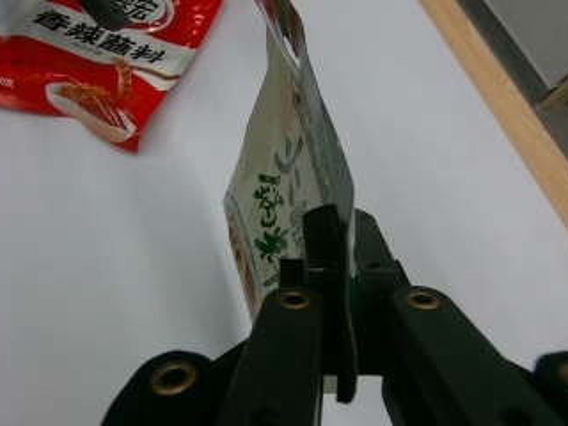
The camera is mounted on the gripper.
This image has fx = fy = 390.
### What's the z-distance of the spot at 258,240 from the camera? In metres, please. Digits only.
0.170

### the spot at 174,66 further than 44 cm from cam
no

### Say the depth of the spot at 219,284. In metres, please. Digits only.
0.281

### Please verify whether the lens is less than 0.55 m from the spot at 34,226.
yes

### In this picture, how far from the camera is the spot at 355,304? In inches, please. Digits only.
3.1

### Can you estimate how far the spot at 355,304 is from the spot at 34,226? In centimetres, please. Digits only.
27.1

